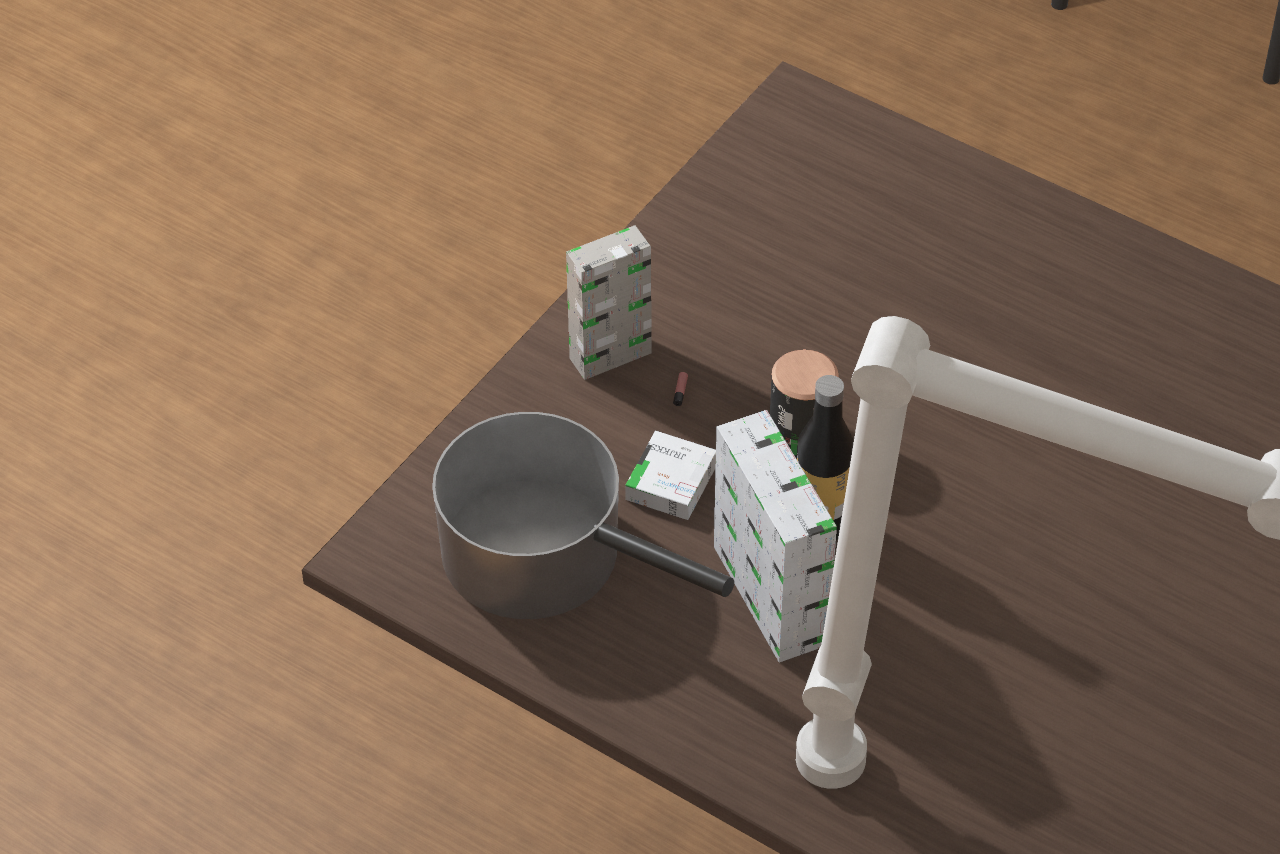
Input: What is the depth value of the box at pixel (671, 475)?
Output: Its depth is about 10.9 feet.
Input: How much extra distance from the camera does the spot at (23, 439) have compared with the battery at pixel (680, 389)?
Output: I'd say 3.3 feet.
Input: What depth would a depth sensor at the camera report for the pot at pixel (538, 518)?
Output: Around 10.9 feet.
Input: Determine whether the spot at (479, 826) or the bottle at pixel (827, 447) is closer to the camera.
Output: The bottle at pixel (827, 447) is in front.
Input: Which is further into the scene, the spot at (1189, 681) or the spot at (332, 310)?
Output: The spot at (332, 310) is further.
Input: Compute the norm of the vector from the spot at (332, 310) to the bottle at pixel (827, 447).
Output: 5.2 feet or so.
Input: Is the spot at (471, 693) in excess of 19 feet from the lens? Answer yes or no.
Output: no
